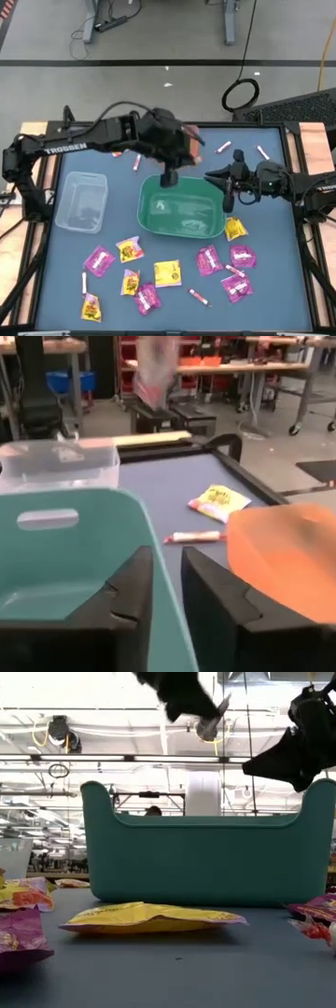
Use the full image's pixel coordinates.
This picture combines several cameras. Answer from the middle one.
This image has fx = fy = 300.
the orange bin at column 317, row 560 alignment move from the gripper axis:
207 millimetres to the right, 139 millimetres down
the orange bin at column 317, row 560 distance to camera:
373 millimetres
